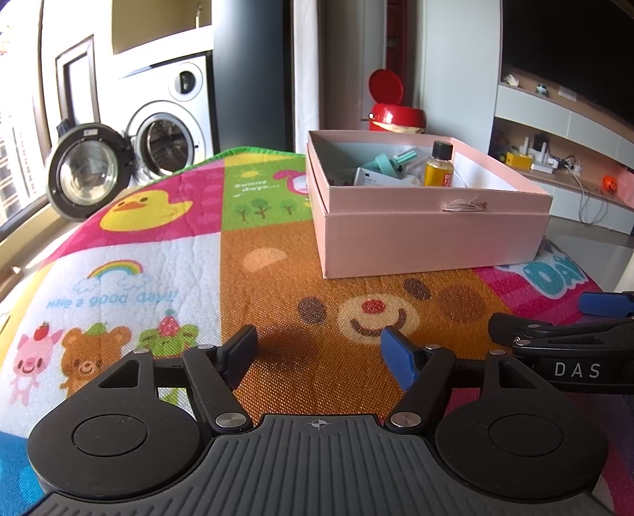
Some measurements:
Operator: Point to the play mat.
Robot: (277, 254)
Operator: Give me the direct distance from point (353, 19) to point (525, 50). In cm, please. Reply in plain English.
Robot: Just about 104.4 centimeters.
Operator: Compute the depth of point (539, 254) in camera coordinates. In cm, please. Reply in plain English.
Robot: It's roughly 23.5 centimeters from the lens.
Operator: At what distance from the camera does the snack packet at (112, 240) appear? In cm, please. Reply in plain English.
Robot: I can't answer that: there isn't a snack packet in the photo.
